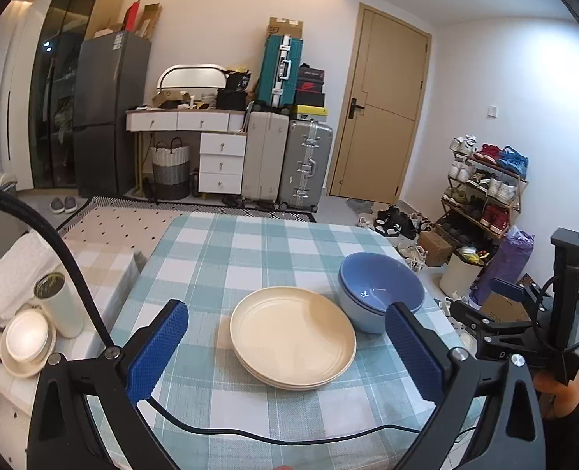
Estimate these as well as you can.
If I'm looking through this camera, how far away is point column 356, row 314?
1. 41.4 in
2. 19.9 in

2

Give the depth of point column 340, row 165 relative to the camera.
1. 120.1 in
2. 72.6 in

1

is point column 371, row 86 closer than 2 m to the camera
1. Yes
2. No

2

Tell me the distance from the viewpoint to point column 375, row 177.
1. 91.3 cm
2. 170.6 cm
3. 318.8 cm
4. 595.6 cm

3

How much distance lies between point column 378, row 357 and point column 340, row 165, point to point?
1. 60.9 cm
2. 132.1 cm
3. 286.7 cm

3

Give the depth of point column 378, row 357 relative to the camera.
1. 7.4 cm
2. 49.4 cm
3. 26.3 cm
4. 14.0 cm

2

